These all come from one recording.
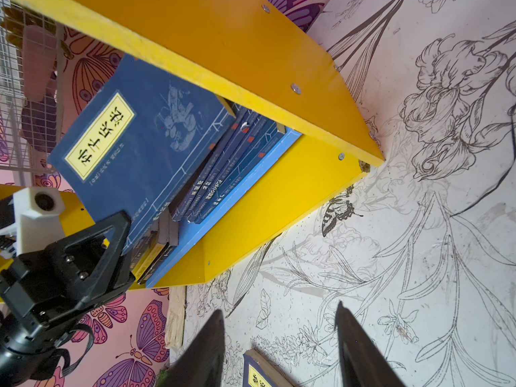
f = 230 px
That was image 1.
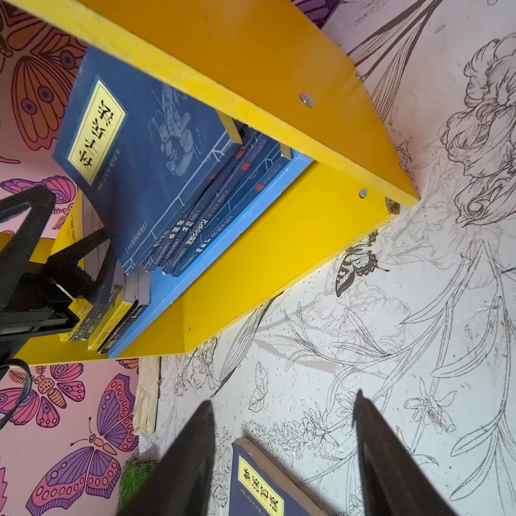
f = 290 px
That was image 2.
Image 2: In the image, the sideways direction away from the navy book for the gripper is right.
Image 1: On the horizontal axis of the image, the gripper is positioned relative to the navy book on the right.
